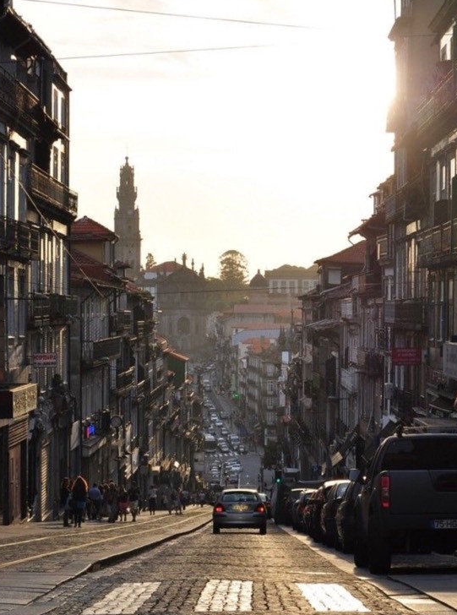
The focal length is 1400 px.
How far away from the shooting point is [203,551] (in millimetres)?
21828

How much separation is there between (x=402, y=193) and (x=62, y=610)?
4248cm

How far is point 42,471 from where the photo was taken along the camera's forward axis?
154ft

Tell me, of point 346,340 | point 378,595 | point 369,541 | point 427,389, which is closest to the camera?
point 378,595

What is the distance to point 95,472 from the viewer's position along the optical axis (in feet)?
208

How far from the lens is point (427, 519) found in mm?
15378

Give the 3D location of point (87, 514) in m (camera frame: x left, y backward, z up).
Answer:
(4.98, -49.32, -7.29)

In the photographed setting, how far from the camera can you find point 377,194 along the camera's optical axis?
74.0 meters

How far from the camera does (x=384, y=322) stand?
57.2 meters

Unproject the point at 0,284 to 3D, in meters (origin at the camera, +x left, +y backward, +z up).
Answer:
(6.24, -38.22, 0.64)

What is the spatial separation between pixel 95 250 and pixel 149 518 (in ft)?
62.3

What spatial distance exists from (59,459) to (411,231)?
16.4 metres

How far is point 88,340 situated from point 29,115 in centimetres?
1841

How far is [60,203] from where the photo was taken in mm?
50245

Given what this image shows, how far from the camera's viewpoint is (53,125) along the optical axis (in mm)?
48078

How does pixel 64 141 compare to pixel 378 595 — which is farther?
pixel 64 141

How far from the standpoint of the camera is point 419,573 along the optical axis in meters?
15.5

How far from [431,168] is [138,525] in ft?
56.0

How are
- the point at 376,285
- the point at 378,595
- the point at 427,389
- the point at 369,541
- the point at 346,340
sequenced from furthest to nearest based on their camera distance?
the point at 346,340
the point at 376,285
the point at 427,389
the point at 369,541
the point at 378,595

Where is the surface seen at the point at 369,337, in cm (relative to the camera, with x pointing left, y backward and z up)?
(-700, -6947, -149)

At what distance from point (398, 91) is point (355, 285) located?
18.4 metres

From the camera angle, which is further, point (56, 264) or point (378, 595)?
point (56, 264)

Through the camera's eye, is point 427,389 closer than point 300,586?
No
